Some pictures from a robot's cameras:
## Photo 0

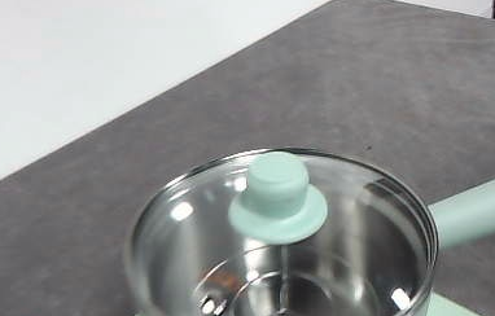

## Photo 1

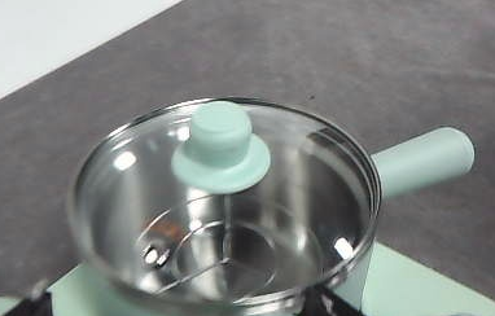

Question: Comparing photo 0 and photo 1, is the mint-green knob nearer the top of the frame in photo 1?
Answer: yes

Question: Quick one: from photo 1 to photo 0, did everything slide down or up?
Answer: down

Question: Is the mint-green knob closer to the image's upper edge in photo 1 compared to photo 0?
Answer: yes

